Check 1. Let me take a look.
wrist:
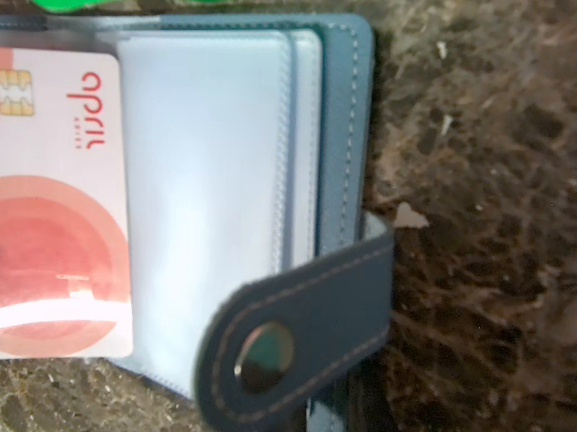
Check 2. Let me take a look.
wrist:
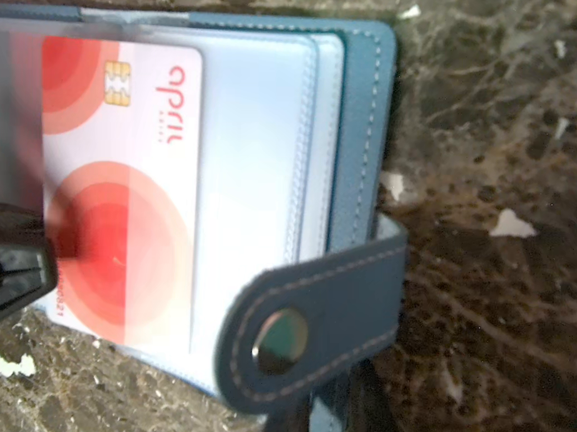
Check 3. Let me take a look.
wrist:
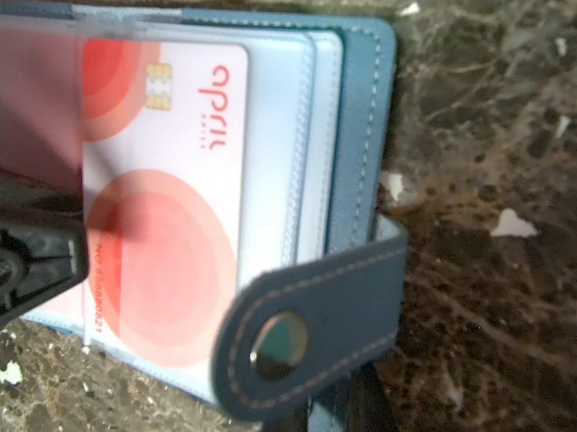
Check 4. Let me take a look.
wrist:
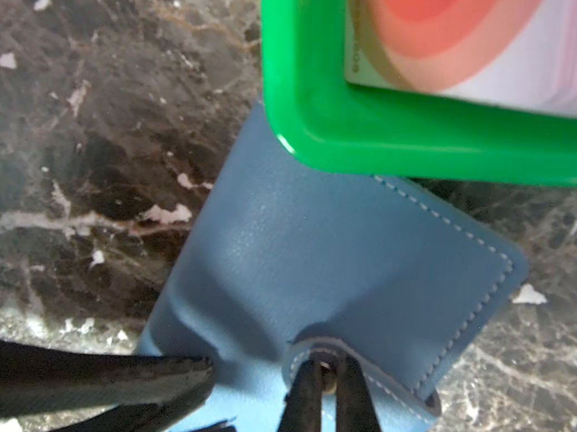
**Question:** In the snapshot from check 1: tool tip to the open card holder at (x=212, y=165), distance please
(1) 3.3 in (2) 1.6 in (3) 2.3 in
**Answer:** (3)

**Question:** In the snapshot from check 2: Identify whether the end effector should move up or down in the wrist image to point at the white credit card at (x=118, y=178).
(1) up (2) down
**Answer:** (1)

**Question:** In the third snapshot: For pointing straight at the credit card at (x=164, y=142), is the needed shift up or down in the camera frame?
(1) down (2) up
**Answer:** (2)

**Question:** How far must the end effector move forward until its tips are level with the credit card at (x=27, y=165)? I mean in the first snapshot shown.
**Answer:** 1.1 in

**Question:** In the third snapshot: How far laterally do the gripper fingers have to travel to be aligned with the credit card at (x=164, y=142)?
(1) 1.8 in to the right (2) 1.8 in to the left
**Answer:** (2)

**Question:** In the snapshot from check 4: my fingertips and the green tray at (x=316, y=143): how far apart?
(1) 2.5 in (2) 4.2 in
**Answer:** (1)

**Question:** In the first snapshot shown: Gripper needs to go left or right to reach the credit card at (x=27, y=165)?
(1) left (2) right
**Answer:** (1)

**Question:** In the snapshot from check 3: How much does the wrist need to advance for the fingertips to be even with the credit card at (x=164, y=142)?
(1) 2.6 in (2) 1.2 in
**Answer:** (2)

